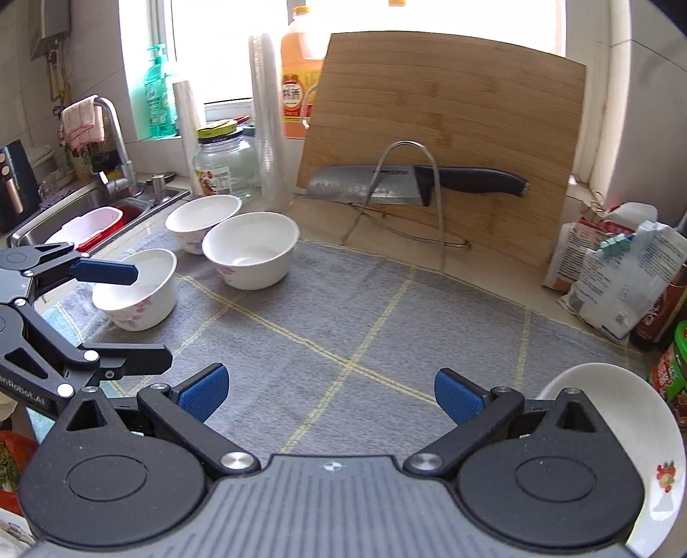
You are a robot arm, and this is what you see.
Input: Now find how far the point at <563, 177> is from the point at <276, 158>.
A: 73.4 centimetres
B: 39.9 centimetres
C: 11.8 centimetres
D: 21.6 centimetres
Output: B
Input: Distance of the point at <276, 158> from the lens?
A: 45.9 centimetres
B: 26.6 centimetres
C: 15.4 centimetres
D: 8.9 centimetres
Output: A
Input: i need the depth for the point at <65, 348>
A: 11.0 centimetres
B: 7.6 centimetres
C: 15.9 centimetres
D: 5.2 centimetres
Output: A
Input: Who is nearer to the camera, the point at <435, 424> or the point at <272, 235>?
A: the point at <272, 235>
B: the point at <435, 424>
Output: B
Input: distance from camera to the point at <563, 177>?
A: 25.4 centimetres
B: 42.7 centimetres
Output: A
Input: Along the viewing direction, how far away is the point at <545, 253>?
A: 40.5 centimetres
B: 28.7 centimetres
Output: B
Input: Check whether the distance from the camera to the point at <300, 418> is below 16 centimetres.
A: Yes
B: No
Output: B
